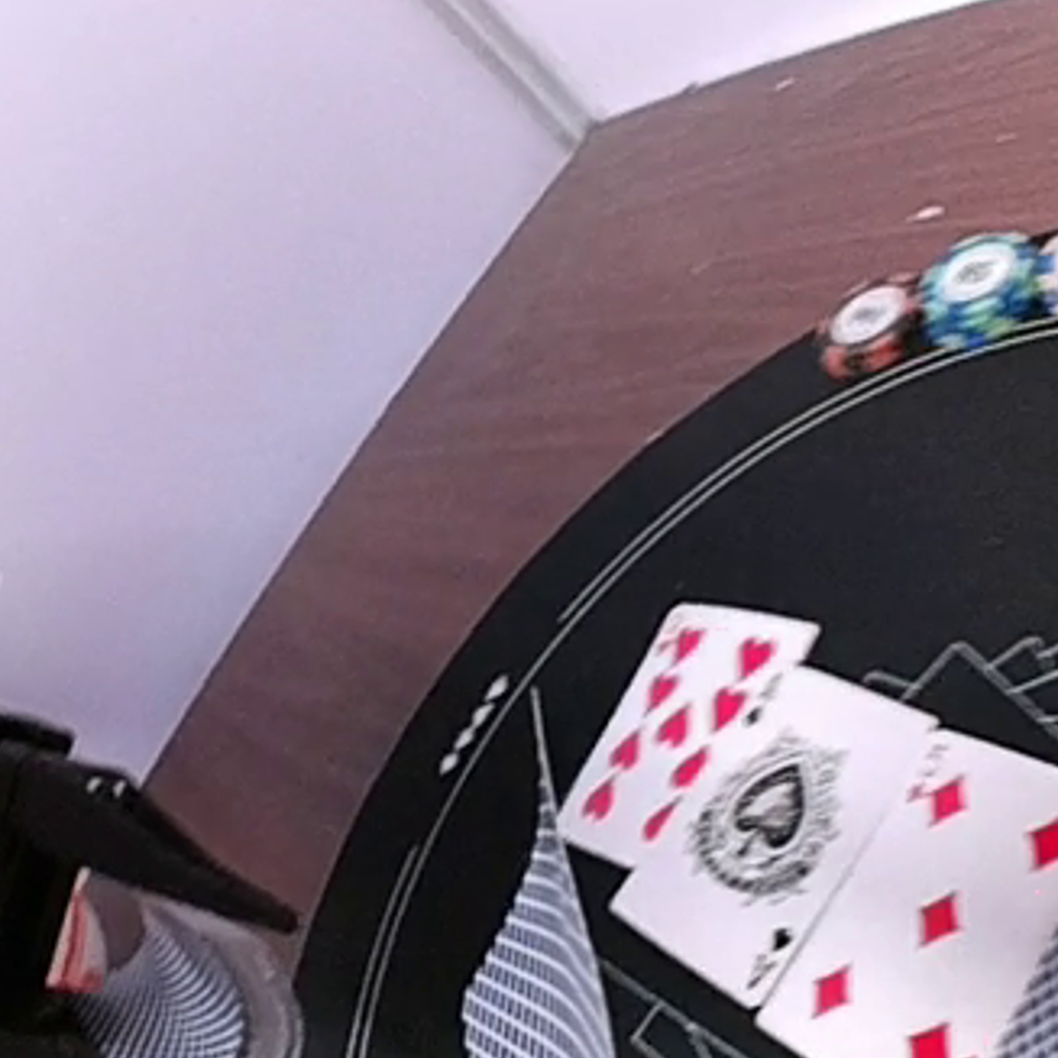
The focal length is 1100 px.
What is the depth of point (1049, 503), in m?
0.281
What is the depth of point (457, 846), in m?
0.362
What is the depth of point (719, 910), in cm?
27.3
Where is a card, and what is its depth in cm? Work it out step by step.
Position in the image: (807, 781)
Edges: (679, 962), (865, 692)
Span in the image = sqrt((865 - 679)**2 + (962 - 692)**2) = 328 px
Real span ~ 8.6 cm
Distance from the camera = focal length * real span / span in the image = 1100 * 8.6 / 328 = 28.8 cm
